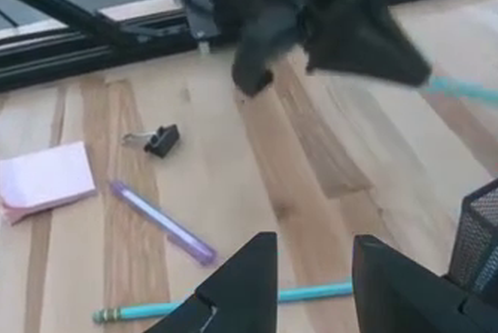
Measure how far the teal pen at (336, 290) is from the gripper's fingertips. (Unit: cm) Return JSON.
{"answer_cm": 22.2}

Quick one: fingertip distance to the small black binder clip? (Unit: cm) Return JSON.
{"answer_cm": 36.0}

